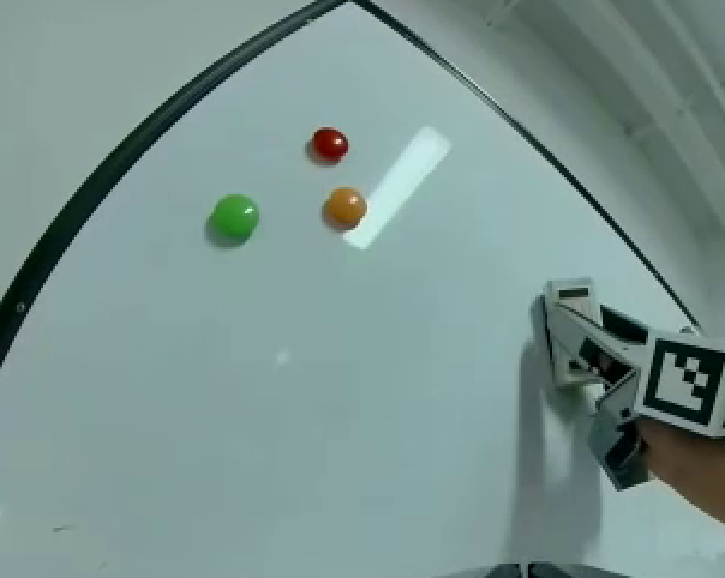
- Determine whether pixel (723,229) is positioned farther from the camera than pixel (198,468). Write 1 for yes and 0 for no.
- 1
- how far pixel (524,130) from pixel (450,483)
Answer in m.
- 0.468 m
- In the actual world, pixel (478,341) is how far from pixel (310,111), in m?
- 0.250 m
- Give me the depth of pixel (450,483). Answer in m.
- 0.240 m
